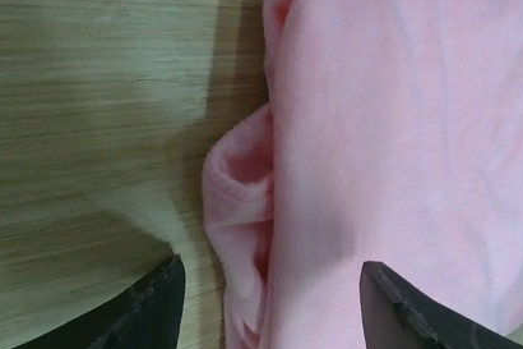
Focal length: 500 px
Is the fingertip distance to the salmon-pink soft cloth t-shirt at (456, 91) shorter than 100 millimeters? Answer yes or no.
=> Yes.
